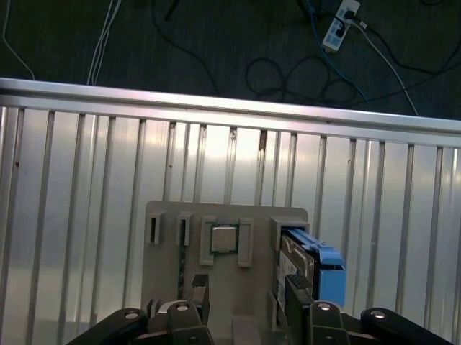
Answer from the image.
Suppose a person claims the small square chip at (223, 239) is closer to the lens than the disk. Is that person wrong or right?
wrong
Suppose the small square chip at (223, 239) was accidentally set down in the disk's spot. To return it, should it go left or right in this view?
left
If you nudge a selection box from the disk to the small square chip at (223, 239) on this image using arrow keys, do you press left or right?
left
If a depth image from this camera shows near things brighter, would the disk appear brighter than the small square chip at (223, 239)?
yes
